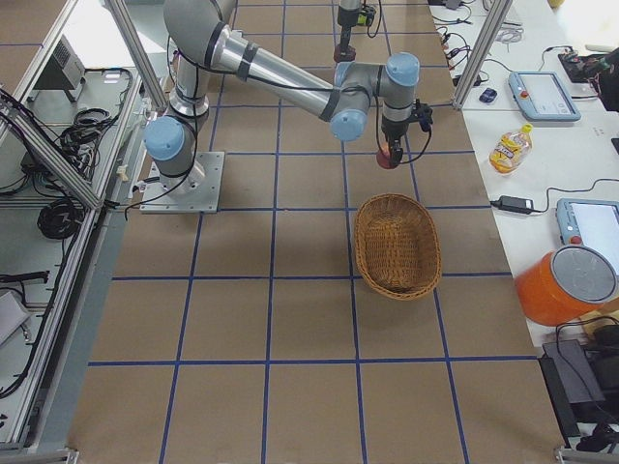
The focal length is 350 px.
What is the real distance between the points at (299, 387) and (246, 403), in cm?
14.0
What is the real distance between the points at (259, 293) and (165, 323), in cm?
27.3
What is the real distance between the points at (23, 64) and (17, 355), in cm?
127.3
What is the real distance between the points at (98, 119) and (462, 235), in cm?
230.4
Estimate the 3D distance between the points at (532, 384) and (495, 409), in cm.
12.2
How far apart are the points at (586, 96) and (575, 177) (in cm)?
49.2
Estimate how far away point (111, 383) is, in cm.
92.4
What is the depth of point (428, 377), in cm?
92.6
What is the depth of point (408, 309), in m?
1.011
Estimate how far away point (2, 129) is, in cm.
136.8
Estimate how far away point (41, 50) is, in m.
1.577
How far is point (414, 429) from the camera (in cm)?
86.9
